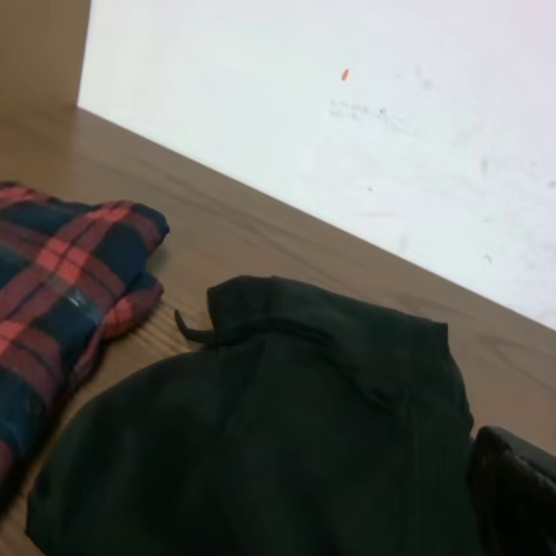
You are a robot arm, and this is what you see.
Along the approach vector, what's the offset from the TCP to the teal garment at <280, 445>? 118 millimeters
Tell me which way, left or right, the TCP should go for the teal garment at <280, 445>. right
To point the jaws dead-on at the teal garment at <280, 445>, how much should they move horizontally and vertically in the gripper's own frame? 31 millimeters to the right, 113 millimeters down
